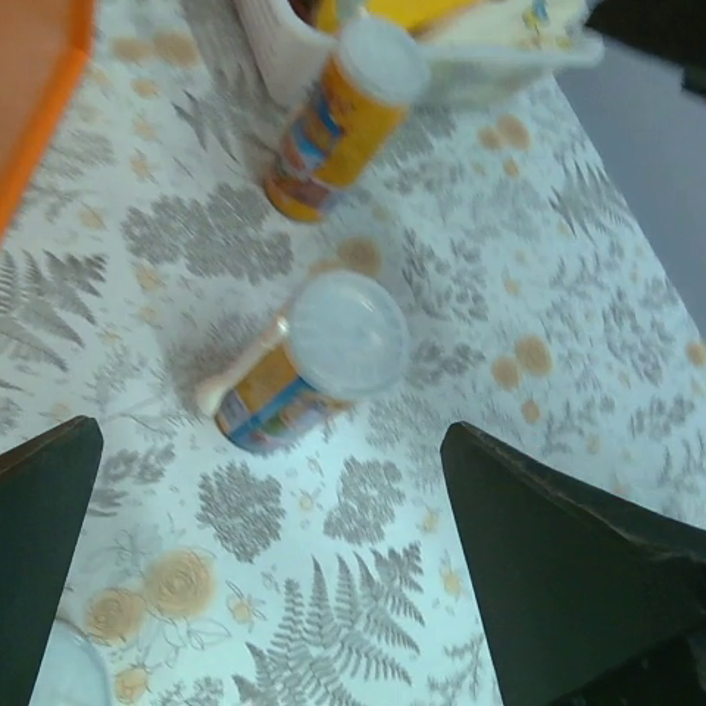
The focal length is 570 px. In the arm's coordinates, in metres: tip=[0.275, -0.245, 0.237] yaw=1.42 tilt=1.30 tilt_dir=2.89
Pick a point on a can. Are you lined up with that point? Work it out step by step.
Can: pixel (374, 74)
Spot straight below the gripper: (133, 528)
Gap right in the image ≈ 0.097 m
Gap up in the image ≈ 0.256 m
Image right, in the arm's axes = (cos(yaw), sin(yaw)) = (cos(1.42), sin(1.42)) = (0.150, 0.989)
Image up, in the arm's axes = (-sin(yaw), cos(yaw)) = (-0.989, 0.150)
Move = gap right * image right + gap up * image up = 0.097 * (0.150, 0.989) + 0.256 * (-0.989, 0.150) = (-0.239, 0.134) m
Target = tip + move = (0.275, -0.245) + (-0.239, 0.134) = (0.036, -0.111) m
Length of the move = sqrt((-0.239)^2 + 0.134^2) = 0.274 m
Lined up (within 0.02 m)? 0.274 >= 0.02, so no
